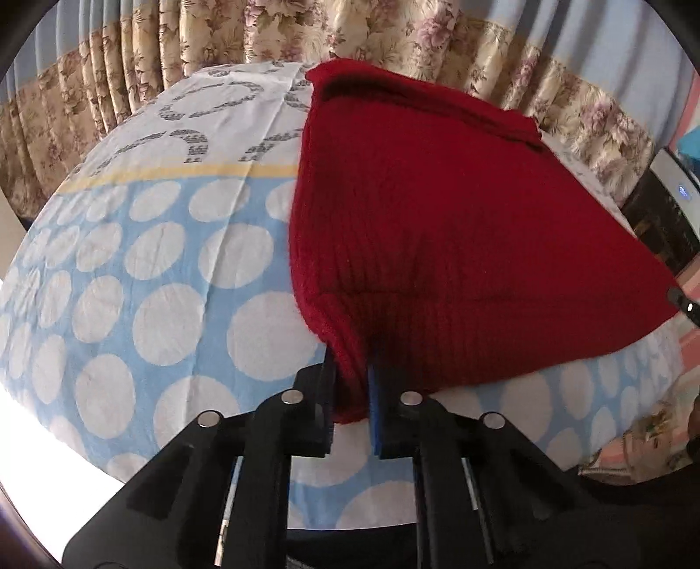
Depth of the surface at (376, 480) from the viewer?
100 mm
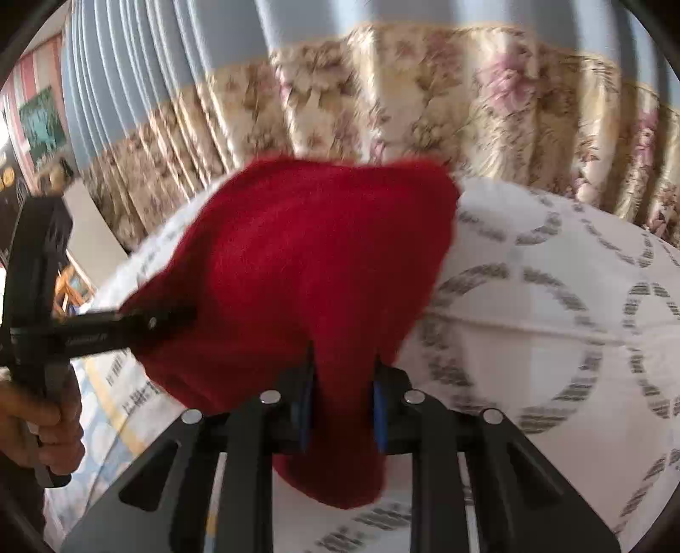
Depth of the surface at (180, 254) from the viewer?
183 mm
